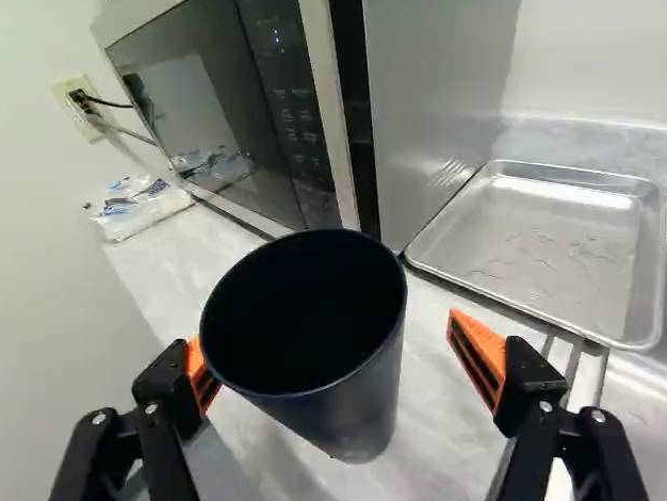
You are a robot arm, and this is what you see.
Give me the direct distance from the bag at x=149, y=209 to the counter at x=188, y=272. Use a full sentence. Answer: The 3D distance between the bag at x=149, y=209 and the counter at x=188, y=272 comes to 8.0 inches.
Give me the direct distance from the surface at x=260, y=13 to the surface at x=509, y=281. Use a full sentence. Answer: The 3D distance between the surface at x=260, y=13 and the surface at x=509, y=281 comes to 12.7 inches.
Give me the direct distance from the surface at x=243, y=411 to the surface at x=299, y=354. Use a full sentence. Answer: The 3D distance between the surface at x=243, y=411 and the surface at x=299, y=354 comes to 4.2 inches.
Give me the direct distance from the surface at x=359, y=52 to the surface at x=489, y=36. Use a full sentence. Answer: The 3D distance between the surface at x=359, y=52 and the surface at x=489, y=36 comes to 9.1 inches.
What's the range from the camera to the bag at x=149, y=209? Use a full sentence. Answer: The distance from the camera to the bag at x=149, y=209 is 19.4 inches.
I'd like the distance from the camera to the surface at x=260, y=13. Use a full sentence. Answer: Measured from the camera, the surface at x=260, y=13 is 6.6 inches away.
For the counter at x=188, y=272 and the surface at x=243, y=411, which is farther from the camera? Use a full sentence. Answer: Of the counter at x=188, y=272 and the surface at x=243, y=411, the one with the larger depth is the counter at x=188, y=272.
Of the surface at x=509, y=281 and the surface at x=338, y=329, which is a longer way from the camera? Use a full sentence. Answer: Between the surface at x=338, y=329 and the surface at x=509, y=281, the one that lies farther from the camera is the surface at x=509, y=281.
